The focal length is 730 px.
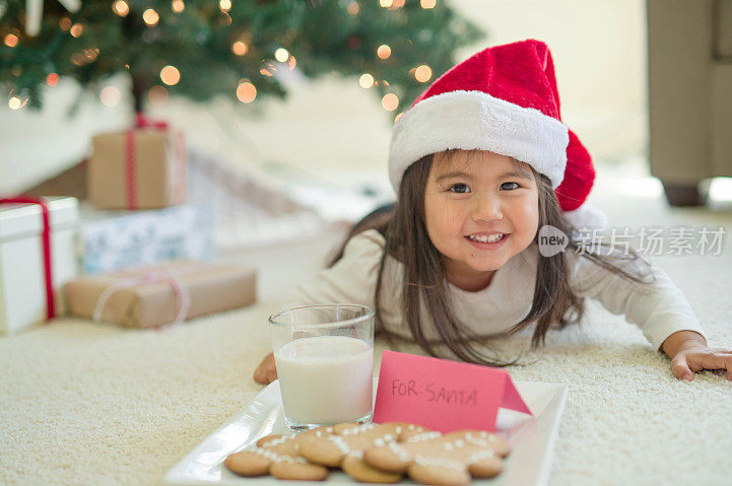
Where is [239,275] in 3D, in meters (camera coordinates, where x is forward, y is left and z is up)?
(1.27, 0.22, -0.06)

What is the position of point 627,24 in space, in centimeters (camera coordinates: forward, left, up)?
(295, -105, 88)

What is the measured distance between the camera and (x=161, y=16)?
57.2 inches

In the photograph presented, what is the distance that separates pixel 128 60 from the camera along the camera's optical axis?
1.56 metres

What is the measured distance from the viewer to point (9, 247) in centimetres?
116

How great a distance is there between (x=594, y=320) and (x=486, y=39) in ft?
3.41

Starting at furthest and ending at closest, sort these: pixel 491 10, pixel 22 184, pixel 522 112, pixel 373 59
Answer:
pixel 491 10
pixel 22 184
pixel 373 59
pixel 522 112

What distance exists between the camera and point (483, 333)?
1.02m

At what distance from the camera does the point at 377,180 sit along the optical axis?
2.71m

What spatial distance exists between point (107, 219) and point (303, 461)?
3.03 feet

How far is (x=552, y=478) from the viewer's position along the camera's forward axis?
0.61m

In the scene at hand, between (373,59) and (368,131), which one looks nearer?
(373,59)

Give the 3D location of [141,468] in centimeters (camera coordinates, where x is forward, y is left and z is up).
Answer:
(67, 21, -21)

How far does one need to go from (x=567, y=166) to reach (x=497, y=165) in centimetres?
16

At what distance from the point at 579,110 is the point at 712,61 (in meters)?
1.45

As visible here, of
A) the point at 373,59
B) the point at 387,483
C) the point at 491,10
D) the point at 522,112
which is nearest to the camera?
the point at 387,483

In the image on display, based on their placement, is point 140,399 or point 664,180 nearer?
point 140,399

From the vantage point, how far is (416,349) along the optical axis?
101 cm

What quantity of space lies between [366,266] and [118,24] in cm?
84

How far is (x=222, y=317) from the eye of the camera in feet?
4.05

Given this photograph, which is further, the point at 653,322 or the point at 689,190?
the point at 689,190

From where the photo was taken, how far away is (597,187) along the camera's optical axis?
227 centimetres

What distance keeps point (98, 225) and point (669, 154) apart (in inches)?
50.6
